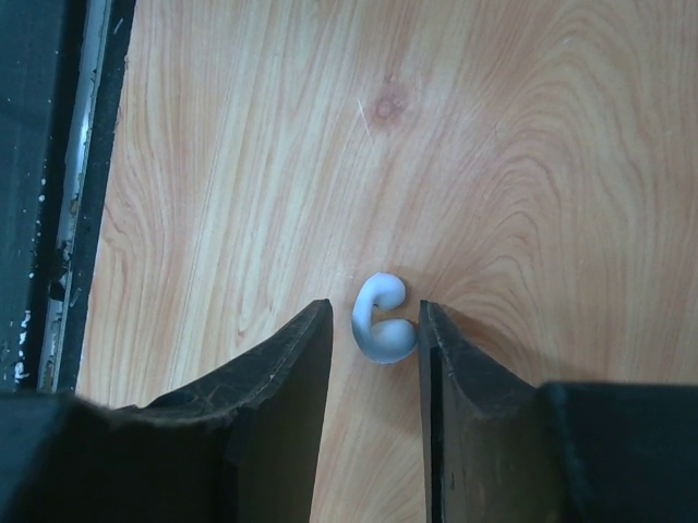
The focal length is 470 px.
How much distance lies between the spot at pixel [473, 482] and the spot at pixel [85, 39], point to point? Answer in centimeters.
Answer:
23.8
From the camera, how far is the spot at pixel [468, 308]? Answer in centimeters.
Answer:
14.6
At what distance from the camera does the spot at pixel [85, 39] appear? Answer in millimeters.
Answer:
212
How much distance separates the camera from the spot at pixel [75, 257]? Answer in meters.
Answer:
0.232
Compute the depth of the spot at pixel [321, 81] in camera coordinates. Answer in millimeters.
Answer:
160
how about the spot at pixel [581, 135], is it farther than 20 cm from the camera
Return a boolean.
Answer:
false
